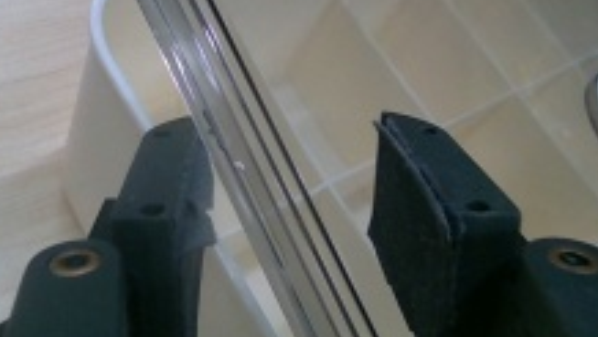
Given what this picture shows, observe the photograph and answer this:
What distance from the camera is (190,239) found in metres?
0.083

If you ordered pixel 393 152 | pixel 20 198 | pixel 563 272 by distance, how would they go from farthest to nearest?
pixel 20 198, pixel 393 152, pixel 563 272

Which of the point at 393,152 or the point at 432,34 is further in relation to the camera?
the point at 432,34

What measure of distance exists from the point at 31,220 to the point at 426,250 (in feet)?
0.453

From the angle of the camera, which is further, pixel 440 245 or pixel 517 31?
pixel 517 31

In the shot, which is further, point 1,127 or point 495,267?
point 1,127

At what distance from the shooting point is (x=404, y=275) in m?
0.092

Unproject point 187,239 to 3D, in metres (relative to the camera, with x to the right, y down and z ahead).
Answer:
(-0.015, 0.010, 0.082)

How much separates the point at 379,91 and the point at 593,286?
158mm

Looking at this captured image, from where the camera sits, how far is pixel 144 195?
0.078m

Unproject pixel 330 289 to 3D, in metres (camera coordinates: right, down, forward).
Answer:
(0.004, 0.018, 0.091)

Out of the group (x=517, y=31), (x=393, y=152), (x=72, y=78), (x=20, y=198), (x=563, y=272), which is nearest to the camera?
(x=563, y=272)

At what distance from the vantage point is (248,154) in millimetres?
89

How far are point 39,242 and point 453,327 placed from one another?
13.8cm

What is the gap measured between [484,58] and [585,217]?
71mm

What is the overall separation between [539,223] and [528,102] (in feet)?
0.156

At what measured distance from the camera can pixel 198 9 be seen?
9.4 cm

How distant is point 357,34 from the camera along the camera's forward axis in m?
0.223

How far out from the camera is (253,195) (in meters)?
0.088

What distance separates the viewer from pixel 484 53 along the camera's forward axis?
0.247 m

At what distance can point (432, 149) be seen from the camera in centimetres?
9.3

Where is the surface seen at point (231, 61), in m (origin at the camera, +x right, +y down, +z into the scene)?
(-0.011, -0.017, 0.092)
